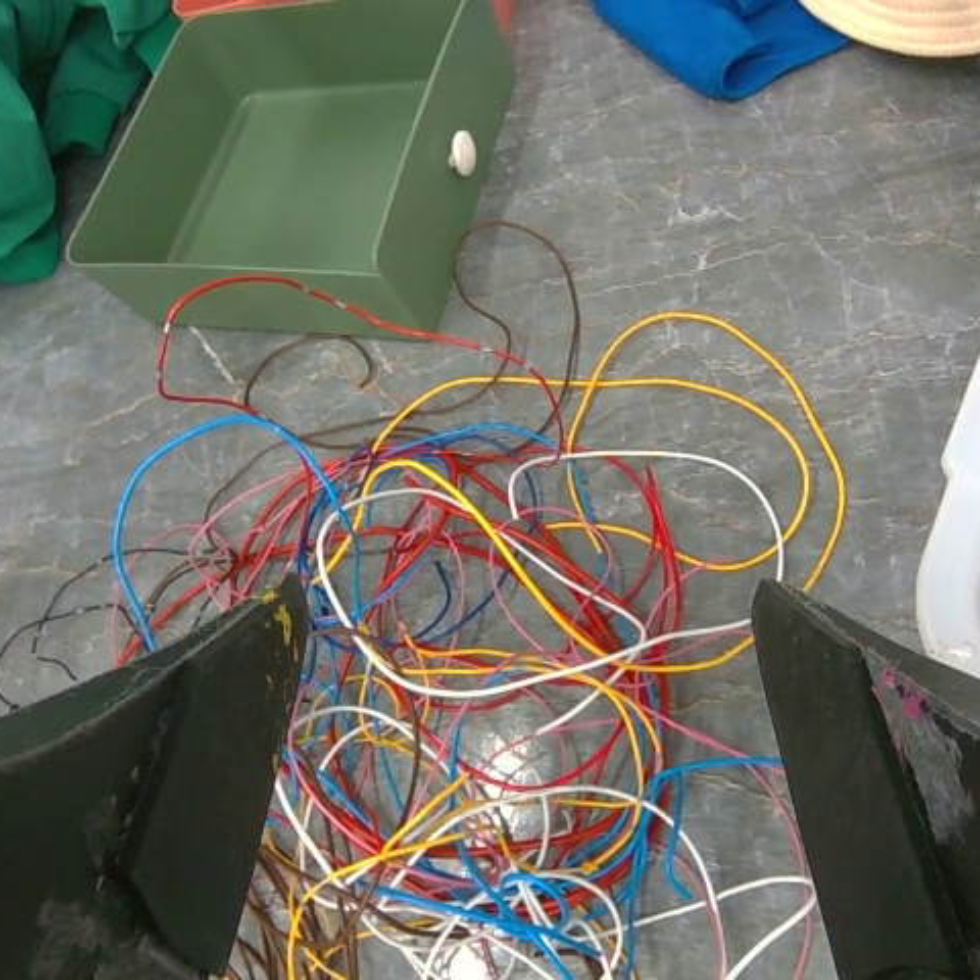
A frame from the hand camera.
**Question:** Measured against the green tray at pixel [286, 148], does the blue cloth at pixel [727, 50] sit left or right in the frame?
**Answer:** right

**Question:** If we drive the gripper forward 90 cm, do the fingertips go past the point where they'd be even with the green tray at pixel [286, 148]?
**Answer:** Yes

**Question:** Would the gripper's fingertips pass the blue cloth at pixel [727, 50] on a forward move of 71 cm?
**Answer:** Yes

